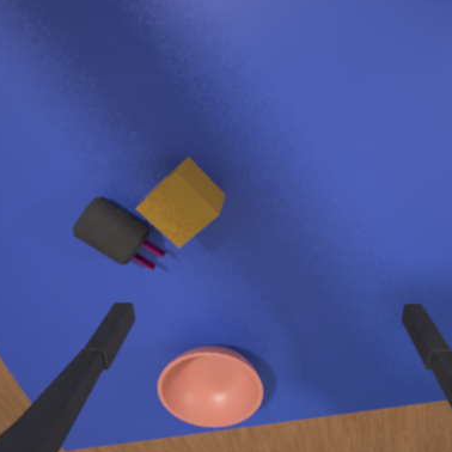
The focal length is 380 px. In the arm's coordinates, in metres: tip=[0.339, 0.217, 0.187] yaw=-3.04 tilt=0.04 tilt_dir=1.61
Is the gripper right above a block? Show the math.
Block: pixel (183, 203)
Going straight down, the gripper lands at: (271, 196)
Offset right in the image: about -0.050 m
Offset up in the image: about 0.007 m
Image right, in the arm's axes = (cos(yaw), sin(yaw)) = (cos(-3.04), sin(-3.04)) = (-0.995, -0.101)
Image up, in the arm's axes = (-sin(yaw), cos(yaw)) = (0.101, -0.995)
Move = offset right * image right + offset up * image up = -0.050 * (-0.995, -0.101) + 0.007 * (0.101, -0.995) = (0.050, -0.002) m
Target = tip + move = (0.339, 0.217) + (0.050, -0.002) = (0.389, 0.215) m
Distance to move = sqrt(0.050^2 + (-0.002)^2) = 0.050 m
Lined up (within 0.02 m)? 0.050 >= 0.02, so no
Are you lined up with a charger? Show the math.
Charger: pixel (115, 232)
Going straight down, the gripper lands at: (271, 196)
Offset right in the image: about -0.095 m
Offset up in the image: about -0.015 m
Image right, in the arm's axes = (cos(yaw), sin(yaw)) = (cos(-3.04), sin(-3.04)) = (-0.995, -0.101)
Image up, in the arm's axes = (-sin(yaw), cos(yaw)) = (0.101, -0.995)
Move = offset right * image right + offset up * image up = -0.095 * (-0.995, -0.101) + (-0.015) * (0.101, -0.995) = (0.093, 0.025) m
Target = tip + move = (0.339, 0.217) + (0.093, 0.025) = (0.432, 0.242) m
Distance to move = sqrt(0.093^2 + 0.025^2) = 0.096 m
Lined up (within 0.02 m)? 0.096 >= 0.02, so no
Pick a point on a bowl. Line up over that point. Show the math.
Bowl: pixel (211, 386)
Going straight down, the gripper lands at: (271, 196)
Offset right in the image: about -0.050 m
Offset up in the image: about -0.167 m
Image right, in the arm's axes = (cos(yaw), sin(yaw)) = (cos(-3.04), sin(-3.04)) = (-0.995, -0.101)
Image up, in the arm's axes = (-sin(yaw), cos(yaw)) = (0.101, -0.995)
Move = offset right * image right + offset up * image up = -0.050 * (-0.995, -0.101) + (-0.167) * (0.101, -0.995) = (0.033, 0.171) m
Target = tip + move = (0.339, 0.217) + (0.033, 0.171) = (0.372, 0.388) m
Distance to move = sqrt(0.033^2 + 0.171^2) = 0.174 m
Already lined up (within 0.02 m)? 0.174 >= 0.02, so no
